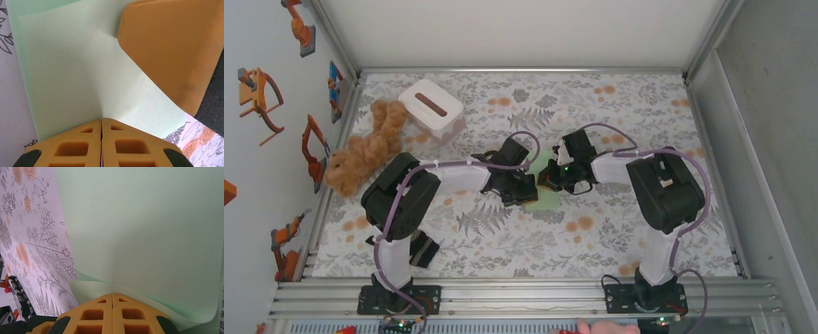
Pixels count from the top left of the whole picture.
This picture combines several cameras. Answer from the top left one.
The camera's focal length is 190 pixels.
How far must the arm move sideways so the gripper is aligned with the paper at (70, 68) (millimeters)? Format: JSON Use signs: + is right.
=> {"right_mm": -12}
